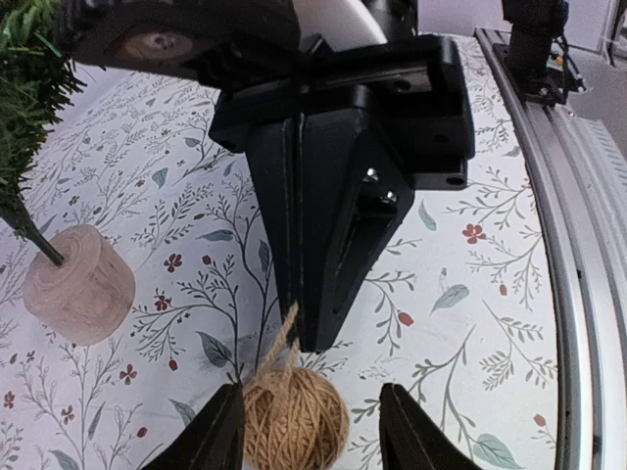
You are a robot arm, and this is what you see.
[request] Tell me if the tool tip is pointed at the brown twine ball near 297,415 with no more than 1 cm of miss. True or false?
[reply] false
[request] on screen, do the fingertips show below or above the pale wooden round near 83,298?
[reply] below
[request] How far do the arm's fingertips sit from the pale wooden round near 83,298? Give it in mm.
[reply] 171 mm
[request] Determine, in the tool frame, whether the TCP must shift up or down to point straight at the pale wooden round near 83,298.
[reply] down
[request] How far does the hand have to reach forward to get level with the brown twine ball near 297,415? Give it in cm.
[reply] 1.2 cm
